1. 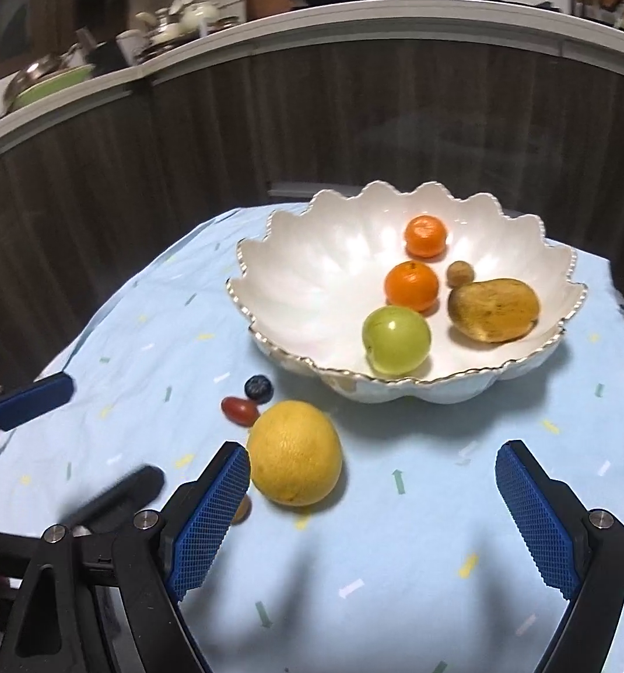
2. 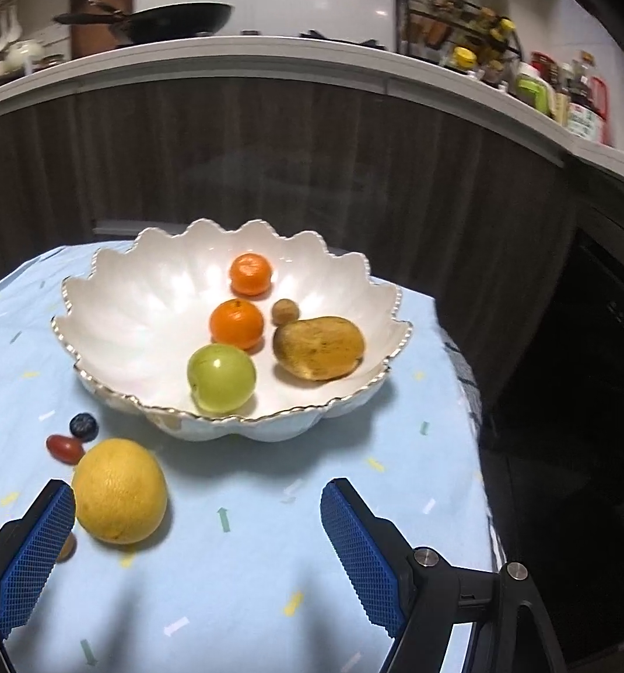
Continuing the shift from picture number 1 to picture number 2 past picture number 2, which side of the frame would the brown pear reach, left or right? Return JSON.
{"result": "left"}
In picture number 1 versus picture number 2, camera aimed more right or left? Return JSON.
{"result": "left"}
